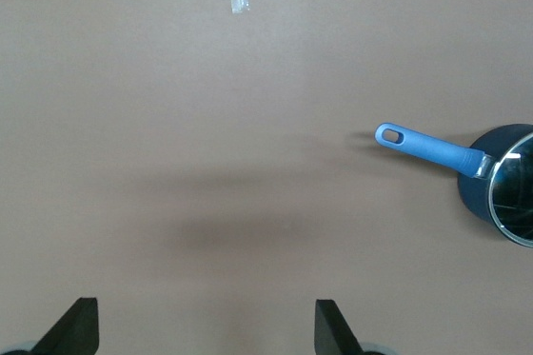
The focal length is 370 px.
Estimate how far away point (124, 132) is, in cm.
57.1
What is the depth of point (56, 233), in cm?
61.0
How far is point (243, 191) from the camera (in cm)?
58.4
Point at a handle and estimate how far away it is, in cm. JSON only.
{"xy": [466, 160], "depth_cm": 48.1}
